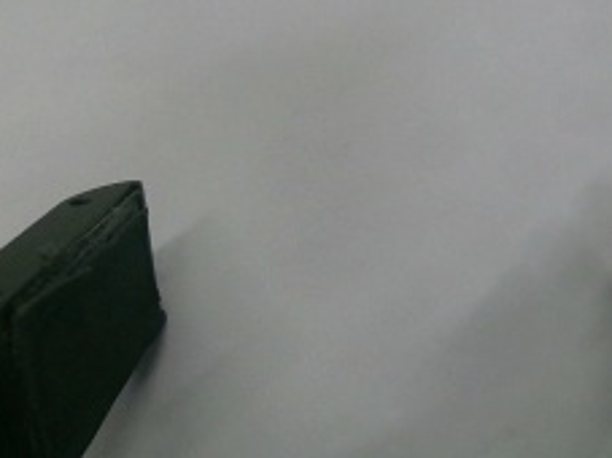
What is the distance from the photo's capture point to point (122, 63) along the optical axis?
0.413ft

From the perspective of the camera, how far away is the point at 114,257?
0.081 metres

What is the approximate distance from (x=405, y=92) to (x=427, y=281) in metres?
0.041

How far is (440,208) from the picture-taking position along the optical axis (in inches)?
4.26

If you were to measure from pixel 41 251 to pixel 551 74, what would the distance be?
10.1 cm

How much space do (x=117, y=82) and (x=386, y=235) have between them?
0.064 metres

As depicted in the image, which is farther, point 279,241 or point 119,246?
point 279,241

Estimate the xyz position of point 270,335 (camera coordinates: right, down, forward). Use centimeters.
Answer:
(-0.6, 1.8, 10.1)

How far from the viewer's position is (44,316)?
67 mm

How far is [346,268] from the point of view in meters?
0.105

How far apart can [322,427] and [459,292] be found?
0.108 feet

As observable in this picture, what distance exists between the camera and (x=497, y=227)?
0.106 meters

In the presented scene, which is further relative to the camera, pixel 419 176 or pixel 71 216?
pixel 419 176

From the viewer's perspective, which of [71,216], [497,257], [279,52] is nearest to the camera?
[71,216]

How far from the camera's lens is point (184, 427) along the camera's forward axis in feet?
0.315

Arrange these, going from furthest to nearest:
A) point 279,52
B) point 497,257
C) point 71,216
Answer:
1. point 279,52
2. point 497,257
3. point 71,216

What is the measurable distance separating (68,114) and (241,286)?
0.052 m

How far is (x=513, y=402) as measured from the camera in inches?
3.68

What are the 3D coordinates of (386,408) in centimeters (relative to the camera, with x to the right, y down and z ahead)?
(1.3, 2.9, 9.5)

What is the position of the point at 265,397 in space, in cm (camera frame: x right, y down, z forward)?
(-0.6, 2.8, 9.7)

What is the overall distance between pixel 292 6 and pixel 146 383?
8.4 cm

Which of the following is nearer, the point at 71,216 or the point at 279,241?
the point at 71,216

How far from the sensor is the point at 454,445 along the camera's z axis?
0.301ft
